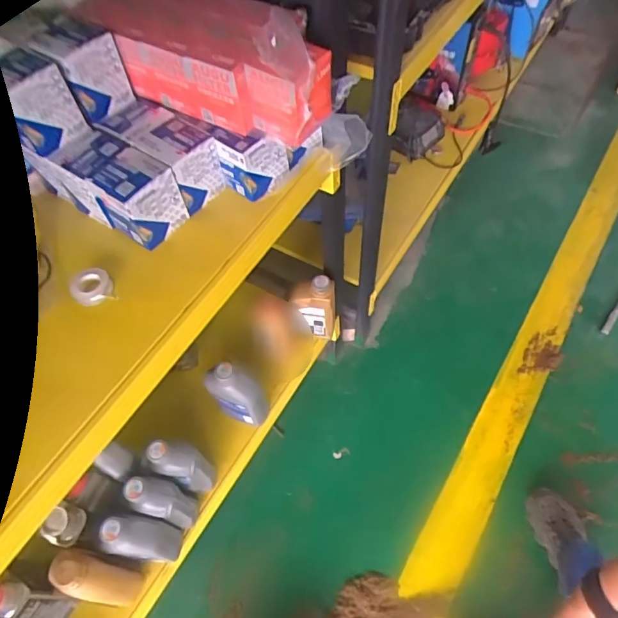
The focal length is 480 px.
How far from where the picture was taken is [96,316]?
2.077ft

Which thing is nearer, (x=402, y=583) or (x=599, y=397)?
(x=402, y=583)

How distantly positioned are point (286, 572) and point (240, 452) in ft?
1.070

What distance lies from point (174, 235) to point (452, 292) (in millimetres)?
1062

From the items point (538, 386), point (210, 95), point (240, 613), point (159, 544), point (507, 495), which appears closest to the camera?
point (210, 95)

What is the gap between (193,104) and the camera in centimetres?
68.3

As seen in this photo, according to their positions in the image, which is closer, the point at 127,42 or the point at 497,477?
the point at 127,42

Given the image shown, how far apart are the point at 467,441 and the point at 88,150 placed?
1140 millimetres

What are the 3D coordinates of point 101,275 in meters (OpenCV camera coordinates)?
(-0.281, -0.045, 0.652)

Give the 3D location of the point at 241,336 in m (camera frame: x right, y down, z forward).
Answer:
(-0.150, 0.060, 1.068)

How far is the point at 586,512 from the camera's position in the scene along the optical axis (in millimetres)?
1153

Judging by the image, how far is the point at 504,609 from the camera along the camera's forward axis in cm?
107.7

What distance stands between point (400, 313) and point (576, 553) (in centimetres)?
73.8

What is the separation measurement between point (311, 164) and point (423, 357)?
2.876ft

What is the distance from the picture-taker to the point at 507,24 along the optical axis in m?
1.639

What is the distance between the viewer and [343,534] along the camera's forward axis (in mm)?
1184

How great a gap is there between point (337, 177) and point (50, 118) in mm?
448

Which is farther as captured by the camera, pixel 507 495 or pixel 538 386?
pixel 538 386

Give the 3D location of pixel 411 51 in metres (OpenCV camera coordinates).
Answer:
(0.167, -0.422, 0.790)

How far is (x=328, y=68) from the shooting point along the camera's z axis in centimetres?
61.1

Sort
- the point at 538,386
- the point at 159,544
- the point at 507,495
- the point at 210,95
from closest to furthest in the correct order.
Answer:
1. the point at 210,95
2. the point at 159,544
3. the point at 507,495
4. the point at 538,386

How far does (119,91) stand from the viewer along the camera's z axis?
71.5cm

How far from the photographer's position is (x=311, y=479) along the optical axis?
48.97 inches
